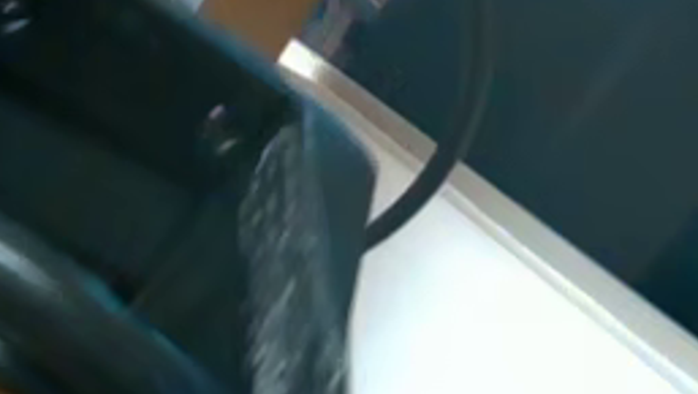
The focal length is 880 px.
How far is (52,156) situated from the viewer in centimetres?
14.3

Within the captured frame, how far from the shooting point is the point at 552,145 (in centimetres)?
138.3

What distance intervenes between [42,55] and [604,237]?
1.493 metres

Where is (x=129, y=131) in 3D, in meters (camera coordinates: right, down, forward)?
(-0.037, -0.011, 0.145)

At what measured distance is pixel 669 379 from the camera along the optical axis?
2.142 feet

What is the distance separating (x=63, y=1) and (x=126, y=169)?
3.0cm

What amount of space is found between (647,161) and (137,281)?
4.777 ft

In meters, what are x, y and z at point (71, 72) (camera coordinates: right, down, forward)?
(-0.044, -0.020, 0.137)

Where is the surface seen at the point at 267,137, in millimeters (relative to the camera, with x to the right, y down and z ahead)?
(-14, -10, 150)

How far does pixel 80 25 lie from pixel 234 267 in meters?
0.045

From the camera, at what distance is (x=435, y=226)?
0.854 meters

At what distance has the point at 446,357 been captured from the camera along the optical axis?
795 mm

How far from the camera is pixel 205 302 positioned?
14.5cm

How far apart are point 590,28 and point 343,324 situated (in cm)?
126.6

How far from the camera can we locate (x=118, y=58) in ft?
0.455

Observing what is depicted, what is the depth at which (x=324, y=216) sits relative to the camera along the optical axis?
135 millimetres

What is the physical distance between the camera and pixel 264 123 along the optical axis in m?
0.152

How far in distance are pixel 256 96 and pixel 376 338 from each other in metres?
0.727
